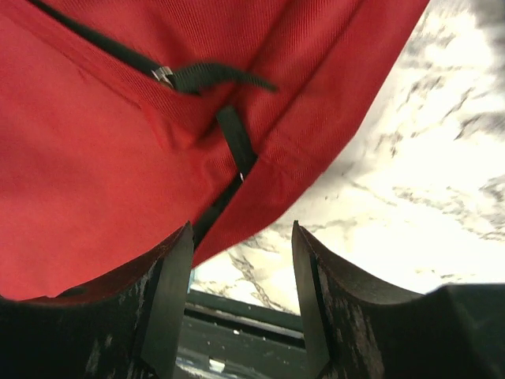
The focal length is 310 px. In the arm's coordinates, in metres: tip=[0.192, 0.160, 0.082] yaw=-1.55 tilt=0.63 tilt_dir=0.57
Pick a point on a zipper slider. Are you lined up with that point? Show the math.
Zipper slider: pixel (163, 73)
Going straight down, the gripper lands at: (263, 208)
Gap right in the image ≈ -0.031 m
Gap up in the image ≈ 0.072 m
Image right, in the arm's axes = (cos(yaw), sin(yaw)) = (cos(-1.55), sin(-1.55)) = (0.021, -1.000)
Image up, in the arm's axes = (-sin(yaw), cos(yaw)) = (1.000, 0.021)
Move = gap right × image right + gap up × image up = -0.031 × (0.021, -1.000) + 0.072 × (1.000, 0.021) = (0.071, 0.033) m
Goal = tip + move = (0.192, 0.160) + (0.071, 0.033) = (0.263, 0.193) m
Distance to move = √(0.071² + 0.033²) = 0.078 m
Lined up (within 0.02 m)? 0.078 ≥ 0.02, so no
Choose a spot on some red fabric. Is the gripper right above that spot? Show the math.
Red fabric: pixel (113, 158)
Going straight down, the gripper lands at: (263, 208)
Gap right in the image ≈ -0.095 m
Gap up in the image ≈ 0.024 m
Image right, in the arm's axes = (cos(yaw), sin(yaw)) = (cos(-1.55), sin(-1.55)) = (0.021, -1.000)
Image up, in the arm's axes = (-sin(yaw), cos(yaw)) = (1.000, 0.021)
Move = gap right × image right + gap up × image up = -0.095 × (0.021, -1.000) + 0.024 × (1.000, 0.021) = (0.022, 0.096) m
Goal = tip + move = (0.192, 0.160) + (0.022, 0.096) = (0.214, 0.256) m
Distance to move = √(0.022² + 0.096²) = 0.098 m
Lined up (within 0.02 m)? 0.098 ≥ 0.02, so no
